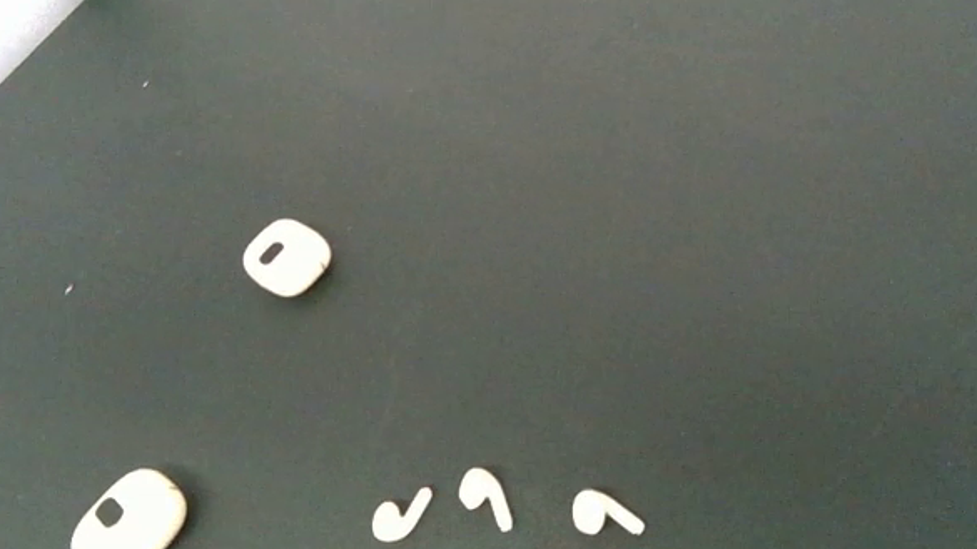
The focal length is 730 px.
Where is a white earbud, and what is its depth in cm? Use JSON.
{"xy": [480, 489], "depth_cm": 34.4}
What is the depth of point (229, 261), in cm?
48.0
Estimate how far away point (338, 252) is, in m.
0.46
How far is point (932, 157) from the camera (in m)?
0.41
